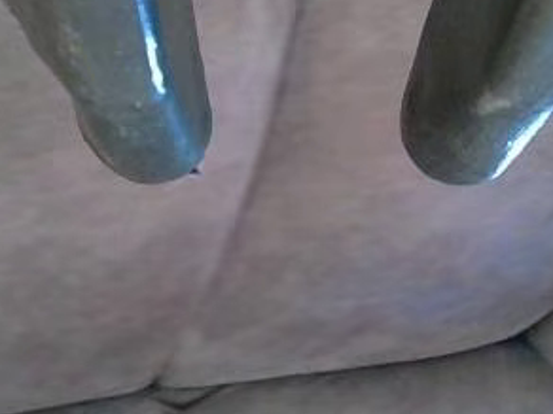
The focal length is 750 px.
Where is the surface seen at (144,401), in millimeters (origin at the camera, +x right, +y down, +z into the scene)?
(-139, 208, 803)

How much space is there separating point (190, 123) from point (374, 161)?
0.465 meters

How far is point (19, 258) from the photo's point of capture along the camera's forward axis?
0.504m

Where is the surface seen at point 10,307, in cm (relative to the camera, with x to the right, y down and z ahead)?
(-19.3, 7.3, 55.1)

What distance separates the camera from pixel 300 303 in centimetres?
68.2

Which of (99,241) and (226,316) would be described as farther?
(226,316)

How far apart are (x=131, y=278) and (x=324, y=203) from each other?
0.518ft

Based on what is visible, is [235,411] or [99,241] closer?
[99,241]

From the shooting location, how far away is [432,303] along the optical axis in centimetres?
74.5

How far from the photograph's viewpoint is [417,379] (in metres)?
0.882

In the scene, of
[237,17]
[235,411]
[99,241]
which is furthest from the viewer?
[235,411]

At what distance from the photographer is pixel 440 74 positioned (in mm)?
90

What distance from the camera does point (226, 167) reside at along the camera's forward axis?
1.693ft

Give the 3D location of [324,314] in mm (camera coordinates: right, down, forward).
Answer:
(46, 103, 712)

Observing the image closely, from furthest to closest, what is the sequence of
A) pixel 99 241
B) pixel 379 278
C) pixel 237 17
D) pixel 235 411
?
pixel 235 411, pixel 379 278, pixel 99 241, pixel 237 17

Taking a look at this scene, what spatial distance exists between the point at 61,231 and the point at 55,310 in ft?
0.337

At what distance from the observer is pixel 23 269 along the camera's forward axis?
517 mm

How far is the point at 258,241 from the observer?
591 mm

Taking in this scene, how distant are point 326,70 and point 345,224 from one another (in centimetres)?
14.7

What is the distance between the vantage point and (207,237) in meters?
0.569

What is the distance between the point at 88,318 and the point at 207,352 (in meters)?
0.175

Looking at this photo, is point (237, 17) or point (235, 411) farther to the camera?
point (235, 411)

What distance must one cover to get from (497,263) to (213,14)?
0.403 m
